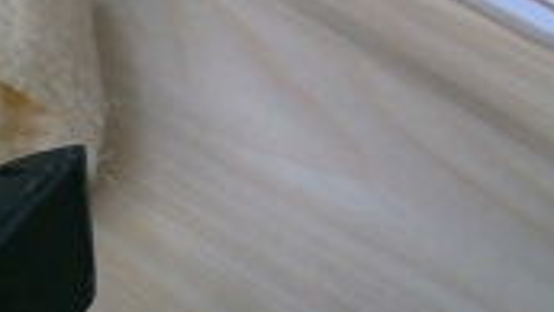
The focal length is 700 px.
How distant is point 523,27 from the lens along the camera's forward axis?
0.187 m

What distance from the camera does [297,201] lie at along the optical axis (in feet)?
0.555

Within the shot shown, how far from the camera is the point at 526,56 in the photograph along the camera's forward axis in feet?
0.609

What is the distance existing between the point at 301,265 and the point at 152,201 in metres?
0.040

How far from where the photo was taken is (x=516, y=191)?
166mm

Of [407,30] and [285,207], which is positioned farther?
[407,30]

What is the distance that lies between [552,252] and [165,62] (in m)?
0.110

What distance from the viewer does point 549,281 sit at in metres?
0.155

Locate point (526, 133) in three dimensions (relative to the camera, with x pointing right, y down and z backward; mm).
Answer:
(63, -6, -174)

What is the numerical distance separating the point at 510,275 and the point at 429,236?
0.020 meters

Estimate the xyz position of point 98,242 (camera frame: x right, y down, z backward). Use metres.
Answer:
(-0.042, 0.020, -0.168)

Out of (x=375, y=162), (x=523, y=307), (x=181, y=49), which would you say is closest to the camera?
(x=523, y=307)

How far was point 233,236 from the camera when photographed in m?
0.166

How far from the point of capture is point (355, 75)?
7.34 inches

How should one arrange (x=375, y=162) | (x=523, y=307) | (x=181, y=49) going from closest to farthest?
(x=523, y=307) → (x=375, y=162) → (x=181, y=49)

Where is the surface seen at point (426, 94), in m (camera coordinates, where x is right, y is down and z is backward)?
(0.039, -0.016, -0.182)

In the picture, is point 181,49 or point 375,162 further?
point 181,49

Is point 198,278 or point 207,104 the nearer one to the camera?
point 198,278

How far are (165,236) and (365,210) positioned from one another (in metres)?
0.047

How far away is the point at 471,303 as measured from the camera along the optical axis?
6.05 inches

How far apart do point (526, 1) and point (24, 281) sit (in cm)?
15.9

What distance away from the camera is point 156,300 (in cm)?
16.0
